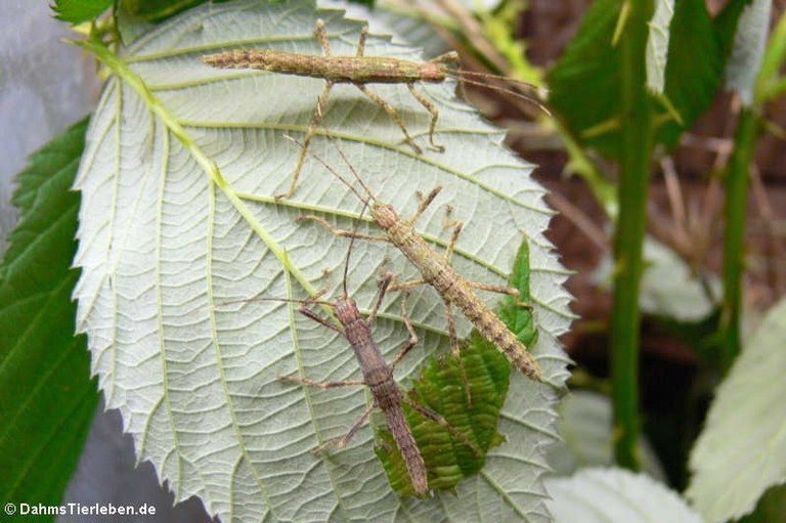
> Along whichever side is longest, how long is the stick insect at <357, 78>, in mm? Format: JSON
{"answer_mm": 57}
